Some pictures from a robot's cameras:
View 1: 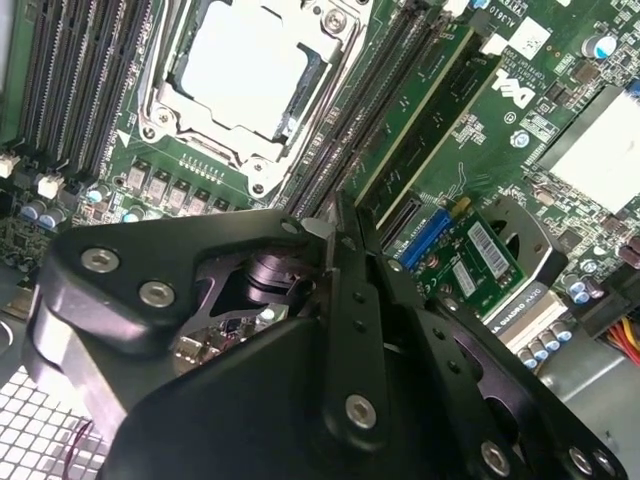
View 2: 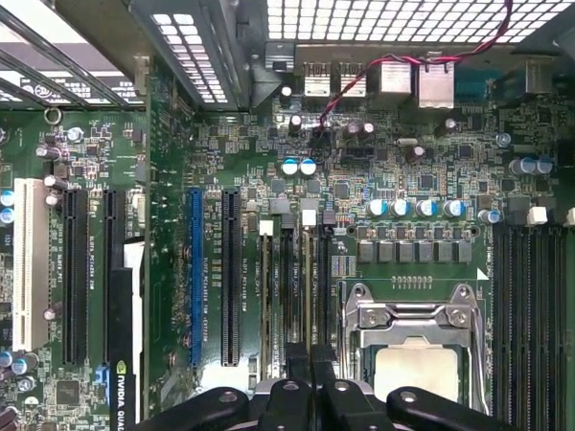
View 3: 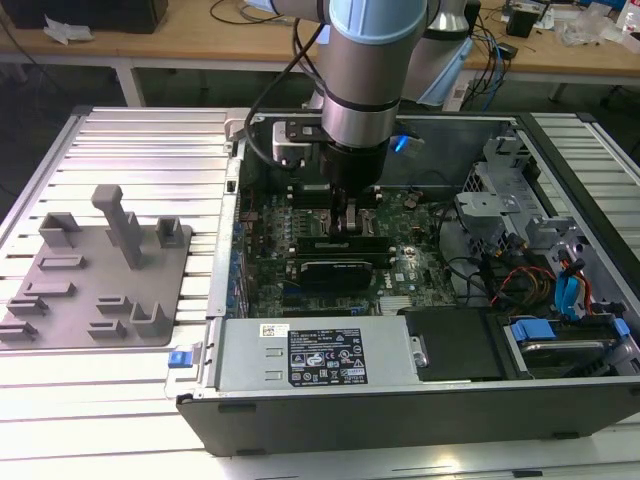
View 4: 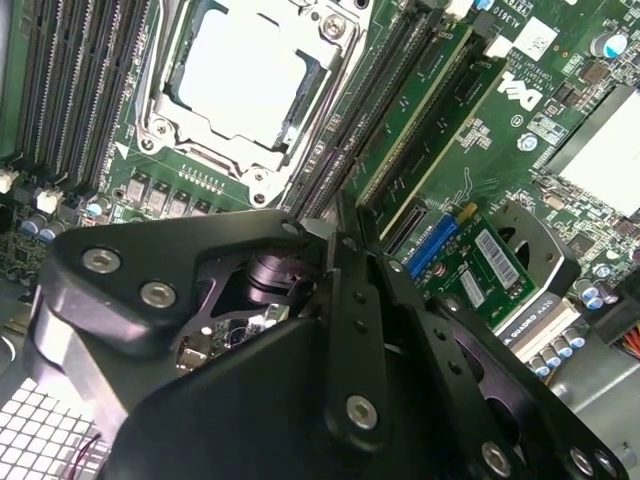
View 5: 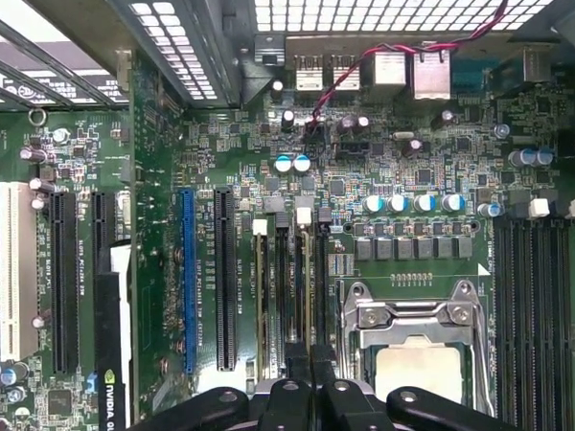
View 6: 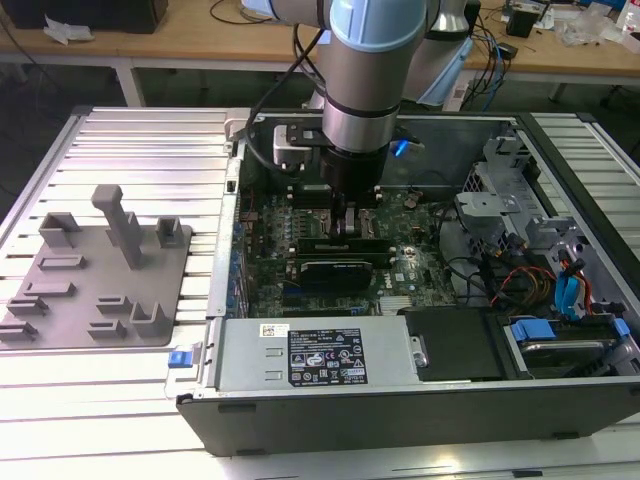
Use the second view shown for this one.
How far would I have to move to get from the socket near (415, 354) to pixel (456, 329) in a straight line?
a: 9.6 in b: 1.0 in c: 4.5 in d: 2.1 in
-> b: 1.0 in
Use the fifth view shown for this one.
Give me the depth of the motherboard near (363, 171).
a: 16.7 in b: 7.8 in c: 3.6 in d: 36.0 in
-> b: 7.8 in
